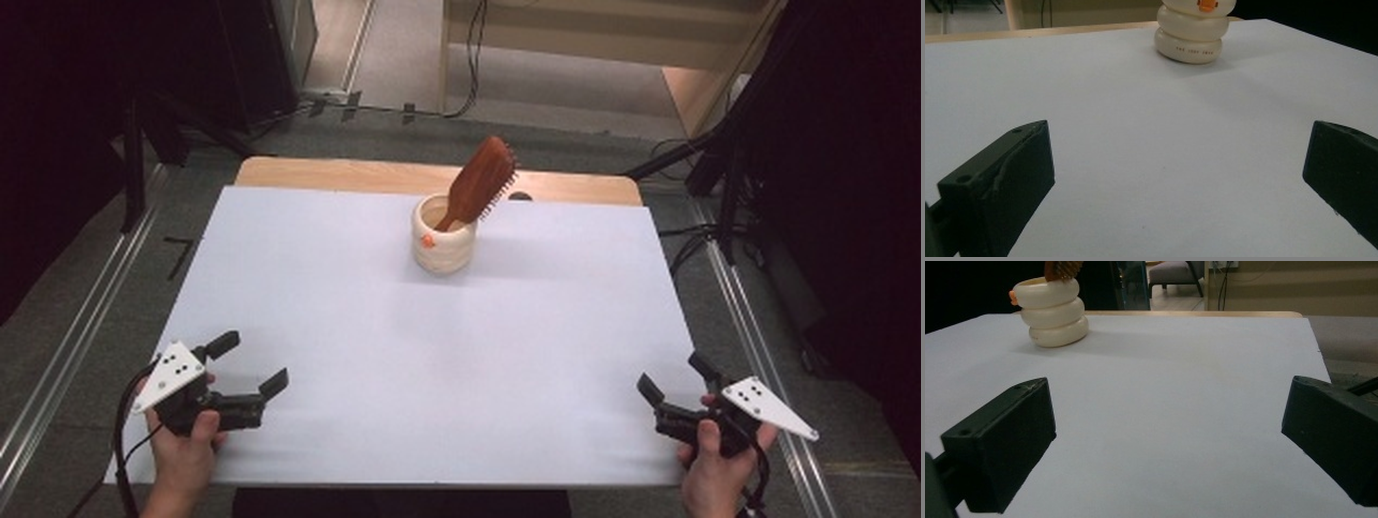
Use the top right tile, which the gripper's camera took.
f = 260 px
How far off is the spot at (1374,161) from the holder located at (1193,24)?

29.4 cm.

How far off is the spot at (1157,113) from the spot at (1171,40)?

14.6 cm.

How far off is the spot at (1258,183) from the spot at (1264,85)?

18.8 cm.

